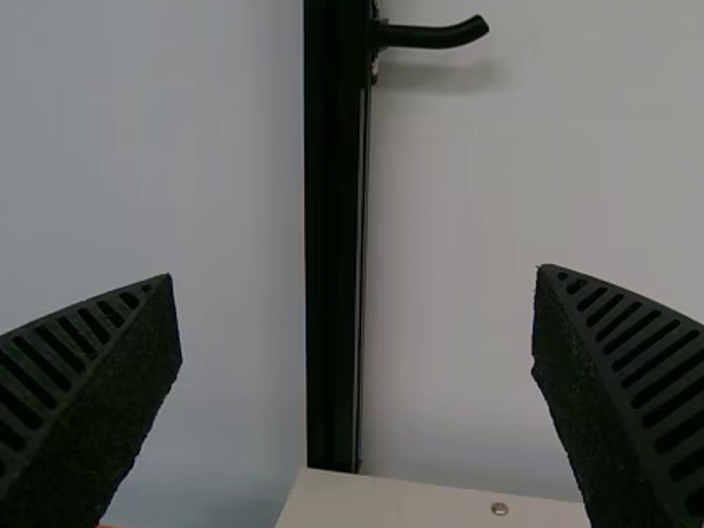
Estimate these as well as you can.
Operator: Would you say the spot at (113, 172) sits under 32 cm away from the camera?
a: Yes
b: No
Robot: b
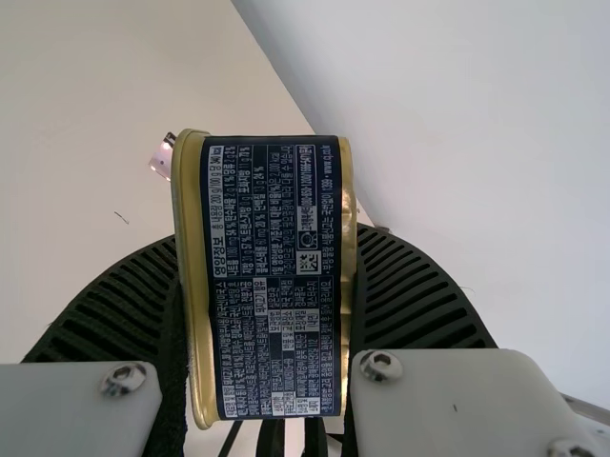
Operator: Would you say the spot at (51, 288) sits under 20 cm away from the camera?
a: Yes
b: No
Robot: b
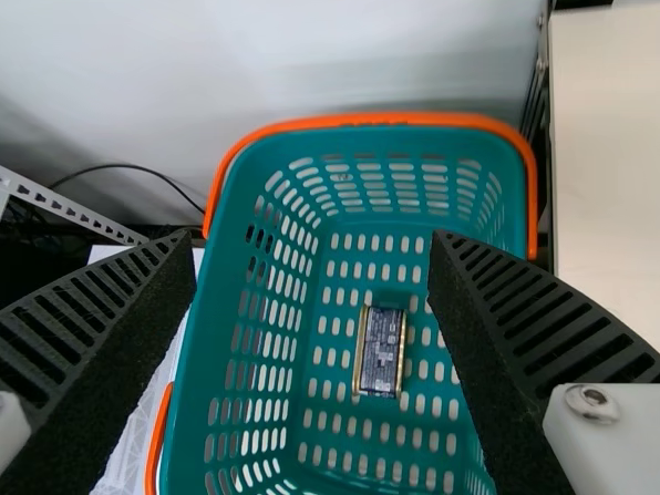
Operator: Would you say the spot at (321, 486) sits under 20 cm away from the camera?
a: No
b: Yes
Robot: a
